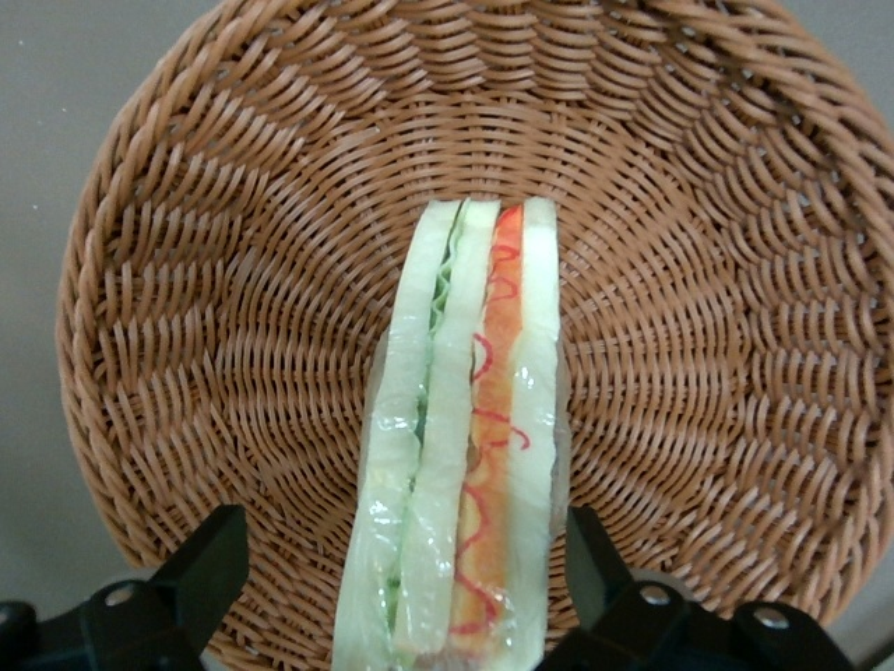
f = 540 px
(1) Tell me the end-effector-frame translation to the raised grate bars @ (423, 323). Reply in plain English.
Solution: I can't tell, because I don't see any raised grate bars.
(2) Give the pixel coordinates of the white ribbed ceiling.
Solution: I don't see a white ribbed ceiling.
